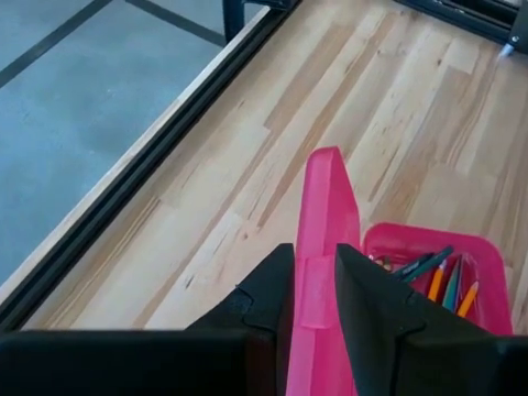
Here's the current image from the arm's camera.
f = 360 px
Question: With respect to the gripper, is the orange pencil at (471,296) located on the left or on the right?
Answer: right

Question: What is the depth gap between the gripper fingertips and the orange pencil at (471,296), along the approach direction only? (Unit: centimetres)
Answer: 21.2 cm

